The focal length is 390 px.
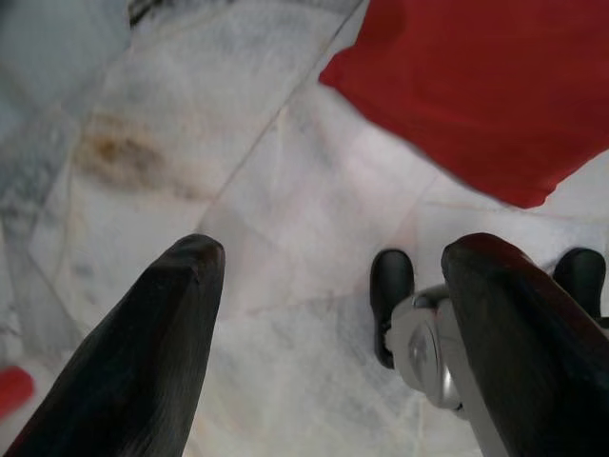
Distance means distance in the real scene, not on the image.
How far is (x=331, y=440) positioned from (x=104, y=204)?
0.576 m

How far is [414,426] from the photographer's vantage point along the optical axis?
2.142 feet

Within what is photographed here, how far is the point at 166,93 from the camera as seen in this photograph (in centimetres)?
64.6

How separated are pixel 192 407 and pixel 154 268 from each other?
0.101 feet

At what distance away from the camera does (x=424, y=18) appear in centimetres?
39.6

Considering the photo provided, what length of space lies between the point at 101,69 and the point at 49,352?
1.715 feet

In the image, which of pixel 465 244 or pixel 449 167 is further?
pixel 449 167

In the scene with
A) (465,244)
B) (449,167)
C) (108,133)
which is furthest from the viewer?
(108,133)

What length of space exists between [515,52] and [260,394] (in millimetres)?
623

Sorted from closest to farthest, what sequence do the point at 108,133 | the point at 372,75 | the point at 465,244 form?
the point at 465,244, the point at 372,75, the point at 108,133

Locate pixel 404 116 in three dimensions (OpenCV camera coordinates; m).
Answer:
(0.139, -0.159, 0.538)

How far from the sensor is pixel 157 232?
26.29 inches

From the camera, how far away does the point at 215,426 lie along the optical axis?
68.9 centimetres

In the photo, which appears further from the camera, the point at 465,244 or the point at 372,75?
the point at 372,75

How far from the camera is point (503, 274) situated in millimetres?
74

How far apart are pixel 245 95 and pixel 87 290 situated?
17.61 inches

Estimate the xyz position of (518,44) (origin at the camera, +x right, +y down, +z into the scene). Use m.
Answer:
(0.206, -0.180, 0.369)

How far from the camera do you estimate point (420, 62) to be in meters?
0.445

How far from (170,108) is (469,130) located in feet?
1.554

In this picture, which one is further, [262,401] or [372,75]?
[262,401]

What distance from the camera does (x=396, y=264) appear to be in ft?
1.978

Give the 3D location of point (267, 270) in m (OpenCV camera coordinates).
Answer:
(-0.065, 0.070, 0.653)

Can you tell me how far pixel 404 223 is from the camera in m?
0.626
